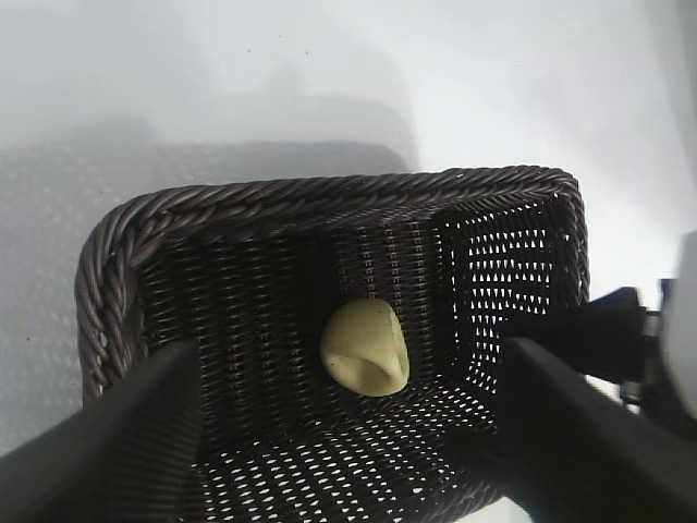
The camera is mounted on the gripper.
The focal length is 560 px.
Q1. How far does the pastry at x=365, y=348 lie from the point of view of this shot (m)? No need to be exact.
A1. About 0.34 m.

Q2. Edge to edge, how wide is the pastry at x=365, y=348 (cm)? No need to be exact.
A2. About 5 cm.

